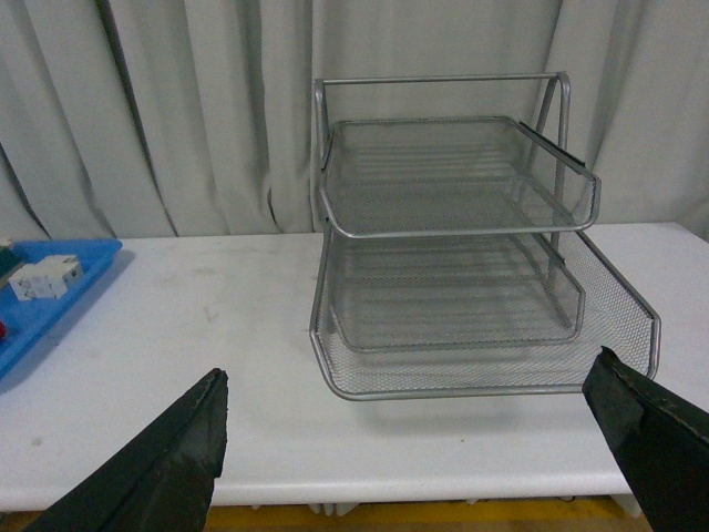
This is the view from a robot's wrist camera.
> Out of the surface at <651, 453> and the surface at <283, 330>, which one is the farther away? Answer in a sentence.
Comparing the surface at <651, 453> with the surface at <283, 330>, the object at greater depth is the surface at <283, 330>.
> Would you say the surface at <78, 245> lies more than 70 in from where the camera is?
no
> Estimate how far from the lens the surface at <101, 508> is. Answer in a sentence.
From the viewpoint of this photo, the surface at <101, 508> is 2.4 in away.
